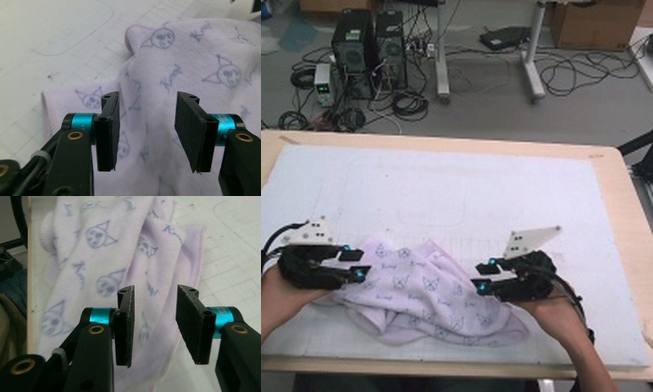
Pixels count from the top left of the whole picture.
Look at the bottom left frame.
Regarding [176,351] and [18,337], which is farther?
[18,337]

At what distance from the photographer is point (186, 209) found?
0.27 metres

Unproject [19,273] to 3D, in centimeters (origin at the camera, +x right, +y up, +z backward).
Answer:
(-23.5, 4.4, -38.2)

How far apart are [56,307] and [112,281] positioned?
0.06 m

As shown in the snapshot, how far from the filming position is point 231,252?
8.30 inches

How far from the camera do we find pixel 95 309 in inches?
3.46

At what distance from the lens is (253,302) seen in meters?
0.17

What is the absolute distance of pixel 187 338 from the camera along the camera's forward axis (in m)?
0.09

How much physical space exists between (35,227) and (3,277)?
0.89 m

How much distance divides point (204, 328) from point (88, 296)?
0.390 ft

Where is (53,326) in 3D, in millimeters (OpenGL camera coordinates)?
(-72, -30, -169)

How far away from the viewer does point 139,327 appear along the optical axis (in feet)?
0.54

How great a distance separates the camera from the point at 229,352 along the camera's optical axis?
6.3 cm

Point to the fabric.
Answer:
(121, 257)

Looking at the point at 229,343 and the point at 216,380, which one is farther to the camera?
the point at 216,380

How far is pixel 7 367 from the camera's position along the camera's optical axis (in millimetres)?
55

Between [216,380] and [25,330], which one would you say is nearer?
[216,380]

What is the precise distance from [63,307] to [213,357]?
0.14 meters
